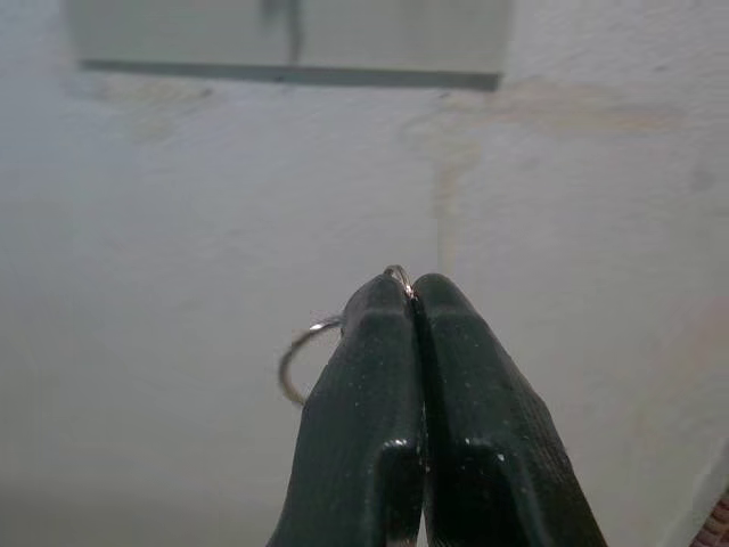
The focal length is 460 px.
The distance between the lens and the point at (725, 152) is 31.4 cm.
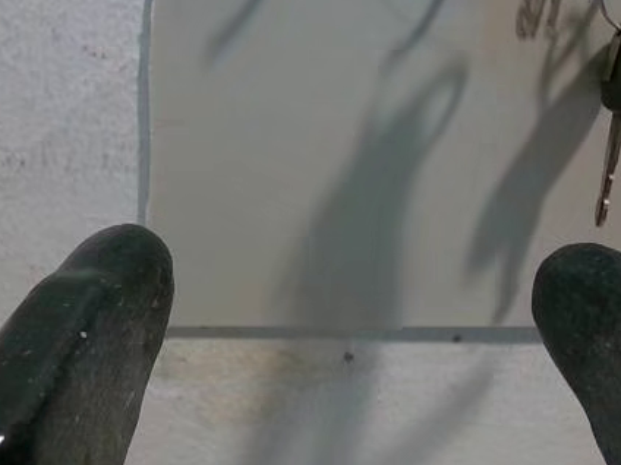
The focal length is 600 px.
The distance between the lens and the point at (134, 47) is 20.8 cm.
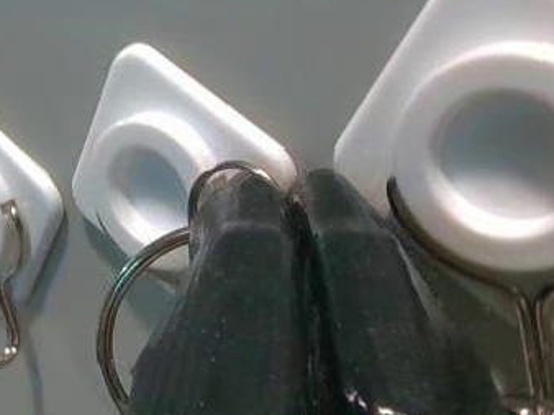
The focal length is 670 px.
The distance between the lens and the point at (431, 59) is 8.9 cm.
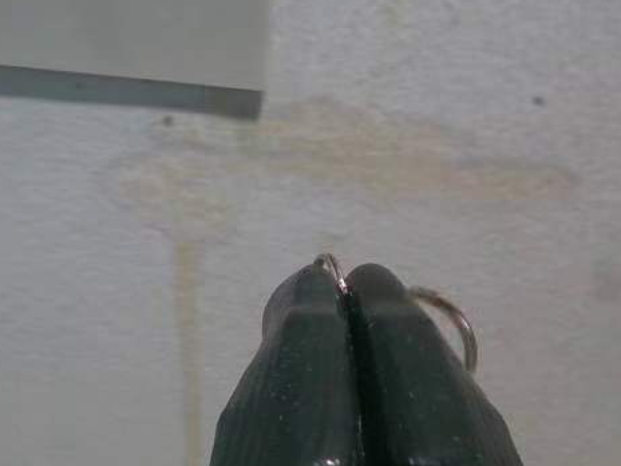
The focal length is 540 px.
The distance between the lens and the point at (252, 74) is 18.6 cm.
